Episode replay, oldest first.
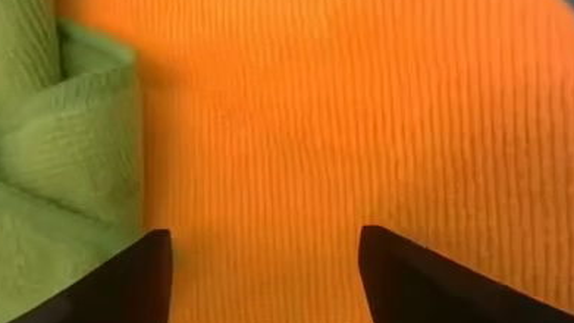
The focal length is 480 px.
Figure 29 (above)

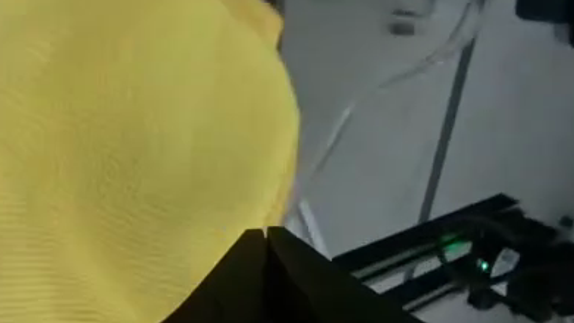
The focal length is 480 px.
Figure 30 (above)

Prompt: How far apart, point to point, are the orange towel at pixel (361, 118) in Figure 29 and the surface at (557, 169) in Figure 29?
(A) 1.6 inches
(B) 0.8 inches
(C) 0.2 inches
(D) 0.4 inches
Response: (A)

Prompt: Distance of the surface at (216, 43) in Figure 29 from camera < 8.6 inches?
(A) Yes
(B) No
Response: (A)

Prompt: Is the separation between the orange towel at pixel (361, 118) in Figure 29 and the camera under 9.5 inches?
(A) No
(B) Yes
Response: (B)

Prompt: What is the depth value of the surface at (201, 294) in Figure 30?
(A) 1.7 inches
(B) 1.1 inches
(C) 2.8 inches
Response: (C)

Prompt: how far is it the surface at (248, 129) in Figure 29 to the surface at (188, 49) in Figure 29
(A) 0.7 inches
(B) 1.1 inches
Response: (B)

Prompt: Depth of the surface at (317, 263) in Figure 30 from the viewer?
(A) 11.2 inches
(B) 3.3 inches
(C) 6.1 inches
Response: (B)

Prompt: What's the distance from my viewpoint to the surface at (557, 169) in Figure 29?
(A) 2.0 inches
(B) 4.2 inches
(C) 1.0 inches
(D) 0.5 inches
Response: (B)

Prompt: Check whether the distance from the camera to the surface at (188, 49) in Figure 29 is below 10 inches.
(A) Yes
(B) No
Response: (A)

